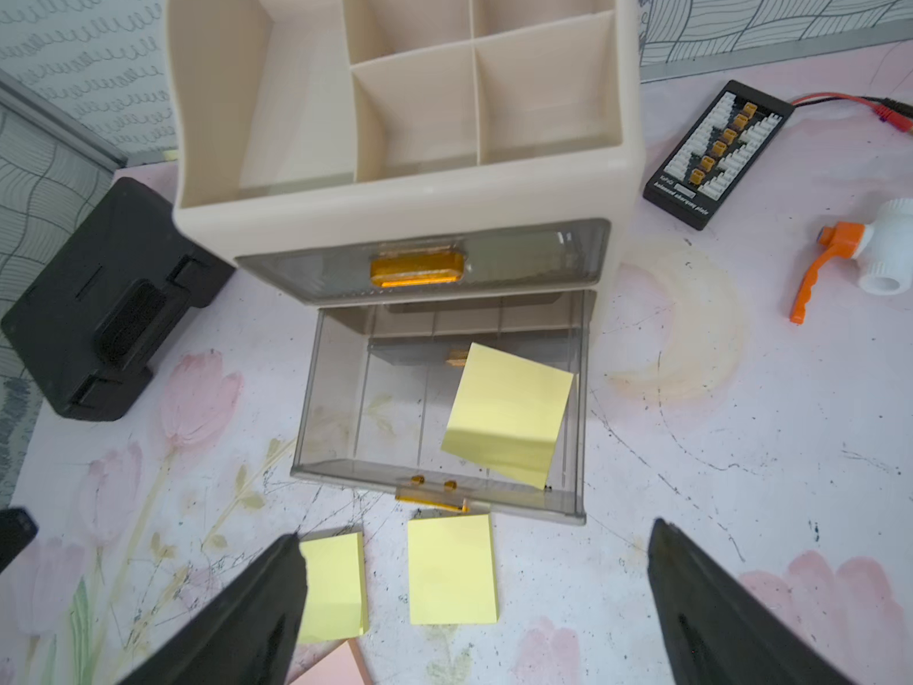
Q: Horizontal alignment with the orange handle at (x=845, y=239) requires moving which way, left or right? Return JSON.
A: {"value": "right"}
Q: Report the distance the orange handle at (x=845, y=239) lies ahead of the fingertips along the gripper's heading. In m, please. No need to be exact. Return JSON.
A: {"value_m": 0.27}
